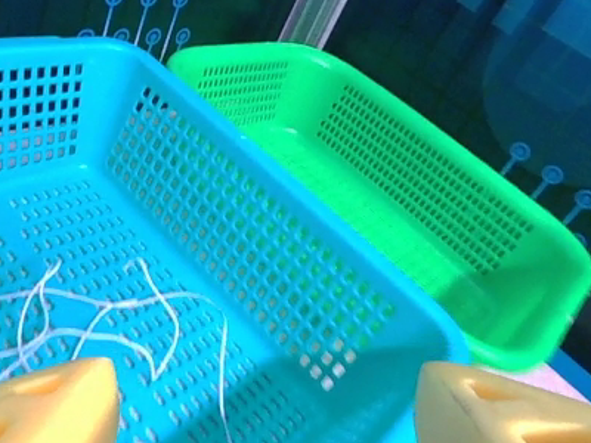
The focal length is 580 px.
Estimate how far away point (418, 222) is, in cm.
60.6
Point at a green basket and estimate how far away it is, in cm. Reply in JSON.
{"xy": [470, 238], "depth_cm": 57.9}
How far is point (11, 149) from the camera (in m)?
0.423
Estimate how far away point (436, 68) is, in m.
0.601
